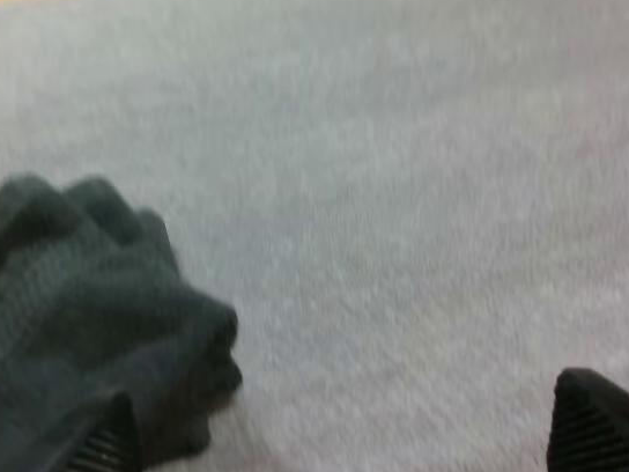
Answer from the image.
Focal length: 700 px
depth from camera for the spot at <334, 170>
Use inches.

18.6 in

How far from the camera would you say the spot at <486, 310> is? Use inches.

15.4 in

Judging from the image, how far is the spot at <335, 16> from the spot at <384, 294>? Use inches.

11.7 in

